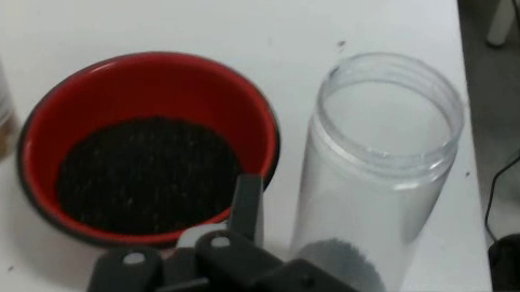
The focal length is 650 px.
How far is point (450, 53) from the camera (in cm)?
56.5
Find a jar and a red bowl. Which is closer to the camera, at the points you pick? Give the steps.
Jar: pixel (388, 115), depth ≈ 29.4 cm
Red bowl: pixel (194, 88), depth ≈ 45.1 cm
Compare the depths: 29.4 < 45.1
Closer: jar
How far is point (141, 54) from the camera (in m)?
0.444
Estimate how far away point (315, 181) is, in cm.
27.7
